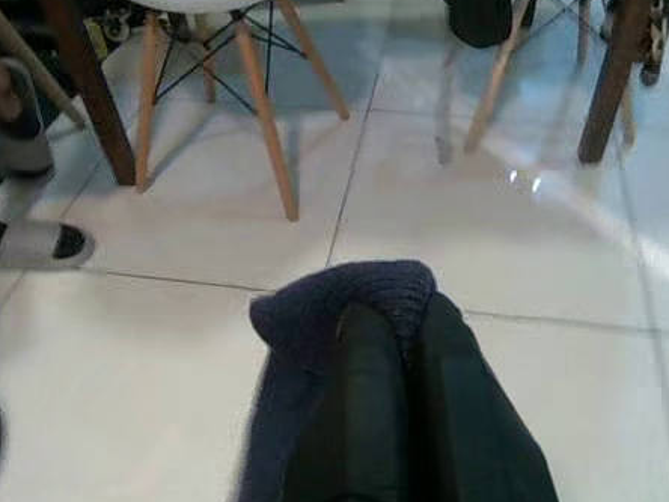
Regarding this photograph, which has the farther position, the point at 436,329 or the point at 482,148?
the point at 482,148

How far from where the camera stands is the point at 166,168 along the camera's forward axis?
133.7 centimetres

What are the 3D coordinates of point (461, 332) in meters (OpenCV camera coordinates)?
(0.018, 0.011, 0.085)

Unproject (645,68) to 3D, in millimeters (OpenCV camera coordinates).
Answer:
(573, -336, 1105)

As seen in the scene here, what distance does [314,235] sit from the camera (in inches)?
46.54

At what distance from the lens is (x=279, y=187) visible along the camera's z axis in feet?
3.87

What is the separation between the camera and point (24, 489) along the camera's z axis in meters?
0.88

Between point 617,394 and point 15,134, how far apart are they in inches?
45.57

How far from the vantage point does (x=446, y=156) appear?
1.32 meters

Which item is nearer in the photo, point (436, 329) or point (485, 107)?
point (436, 329)

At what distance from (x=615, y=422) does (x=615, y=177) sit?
1.836 feet

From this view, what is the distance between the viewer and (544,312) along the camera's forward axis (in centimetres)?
103.2

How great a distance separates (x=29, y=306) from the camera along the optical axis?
1.10m

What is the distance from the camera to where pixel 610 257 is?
110.5cm

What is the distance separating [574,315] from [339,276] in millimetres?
1008

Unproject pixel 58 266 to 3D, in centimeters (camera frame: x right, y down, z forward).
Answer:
(-50.3, 2.7, 113.6)

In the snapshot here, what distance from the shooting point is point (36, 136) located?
1227 millimetres

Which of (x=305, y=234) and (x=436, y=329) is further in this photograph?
(x=305, y=234)

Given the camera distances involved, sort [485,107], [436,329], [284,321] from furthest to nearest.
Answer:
[485,107] → [284,321] → [436,329]

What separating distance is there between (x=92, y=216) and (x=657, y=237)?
1097 mm

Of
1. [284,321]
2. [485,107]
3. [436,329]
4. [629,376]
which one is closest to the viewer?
[436,329]

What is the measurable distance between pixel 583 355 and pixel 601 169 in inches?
18.64

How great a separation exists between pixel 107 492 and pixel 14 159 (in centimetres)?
69.9
